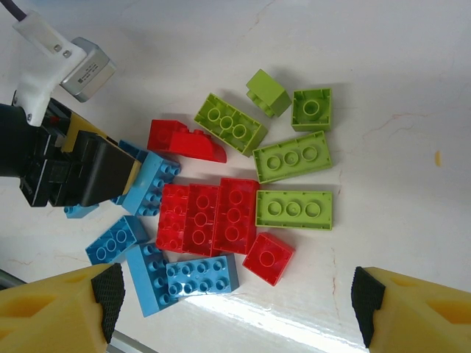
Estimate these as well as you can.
After giving the photo a quarter turn to the right, is the gripper above or below the small blue brick @ (126, 233)? Below
After a horizontal flip of this photo, the small blue brick @ (126, 233) would be on which side of the gripper: right or left? Right
